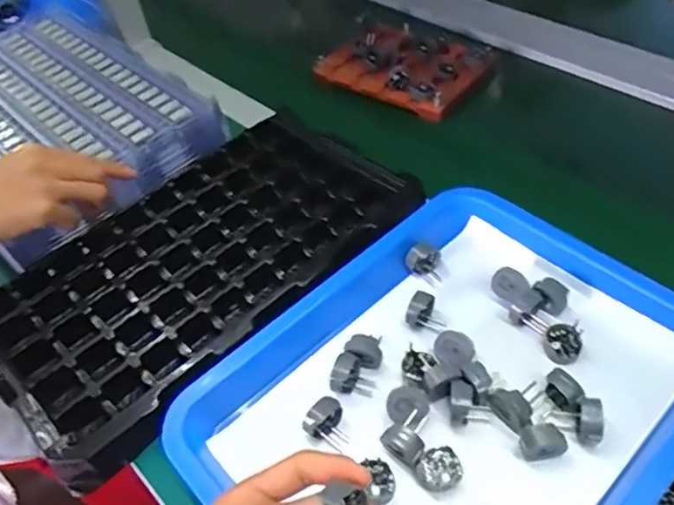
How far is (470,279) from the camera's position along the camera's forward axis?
18.98 inches

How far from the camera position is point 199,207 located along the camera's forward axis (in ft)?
1.802

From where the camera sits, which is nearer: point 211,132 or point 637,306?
point 637,306

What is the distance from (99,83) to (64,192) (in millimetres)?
414

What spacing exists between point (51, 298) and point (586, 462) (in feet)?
1.409

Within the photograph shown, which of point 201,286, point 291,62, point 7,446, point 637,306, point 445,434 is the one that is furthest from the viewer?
point 291,62

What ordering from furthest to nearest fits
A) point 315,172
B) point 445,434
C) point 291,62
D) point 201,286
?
point 291,62 → point 315,172 → point 201,286 → point 445,434

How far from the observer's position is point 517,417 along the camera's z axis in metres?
0.382

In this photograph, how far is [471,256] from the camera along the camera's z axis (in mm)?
502

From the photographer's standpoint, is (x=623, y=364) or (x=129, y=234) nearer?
(x=623, y=364)

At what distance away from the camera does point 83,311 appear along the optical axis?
18.80 inches

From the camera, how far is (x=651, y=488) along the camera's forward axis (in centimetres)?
33.2

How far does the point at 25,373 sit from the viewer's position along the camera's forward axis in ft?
1.533

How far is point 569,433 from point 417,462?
0.349 ft

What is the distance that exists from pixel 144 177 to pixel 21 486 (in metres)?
0.811

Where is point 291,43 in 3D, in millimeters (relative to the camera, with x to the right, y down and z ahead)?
(-134, -623, 1747)

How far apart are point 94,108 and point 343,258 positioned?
1.776 feet

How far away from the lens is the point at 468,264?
1.621ft

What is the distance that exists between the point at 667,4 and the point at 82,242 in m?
0.922

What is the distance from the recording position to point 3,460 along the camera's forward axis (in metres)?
0.684

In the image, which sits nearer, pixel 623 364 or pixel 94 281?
pixel 623 364

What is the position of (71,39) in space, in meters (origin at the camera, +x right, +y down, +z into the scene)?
(-0.336, -0.271, 0.758)

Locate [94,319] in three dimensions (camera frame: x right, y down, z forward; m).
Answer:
(-0.194, 0.054, 0.476)
